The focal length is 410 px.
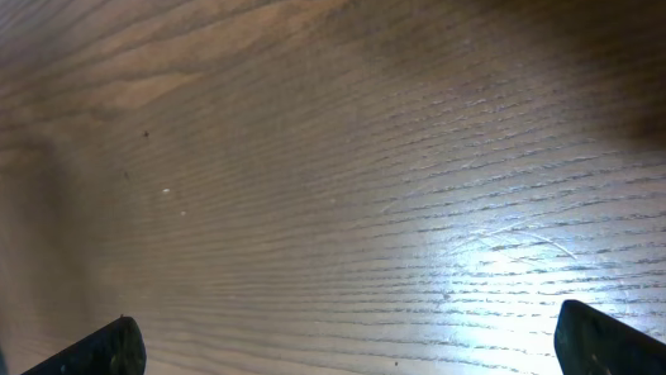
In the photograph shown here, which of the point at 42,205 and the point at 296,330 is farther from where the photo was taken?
the point at 42,205

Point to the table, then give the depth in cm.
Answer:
(379, 158), 17.5 cm

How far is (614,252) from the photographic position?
0.138 m

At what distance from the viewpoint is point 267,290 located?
228 millimetres

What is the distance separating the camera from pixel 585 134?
13.5 cm

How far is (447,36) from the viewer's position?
0.149 meters

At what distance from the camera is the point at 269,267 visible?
0.223 metres

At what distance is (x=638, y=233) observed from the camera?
13.3 centimetres

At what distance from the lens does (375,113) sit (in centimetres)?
17.1

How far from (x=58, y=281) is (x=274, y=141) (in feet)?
0.922

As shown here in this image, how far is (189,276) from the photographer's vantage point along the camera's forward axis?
261mm

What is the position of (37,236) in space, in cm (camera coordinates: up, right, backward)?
(-4.2, -25.6, -35.6)

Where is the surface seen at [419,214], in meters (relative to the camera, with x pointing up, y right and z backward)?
(-0.011, 0.036, -0.171)

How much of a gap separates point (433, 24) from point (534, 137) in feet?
0.179

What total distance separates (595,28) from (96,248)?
1.093 ft

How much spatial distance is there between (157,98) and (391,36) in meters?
0.145

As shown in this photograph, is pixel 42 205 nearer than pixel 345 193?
No

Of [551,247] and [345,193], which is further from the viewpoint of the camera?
[345,193]
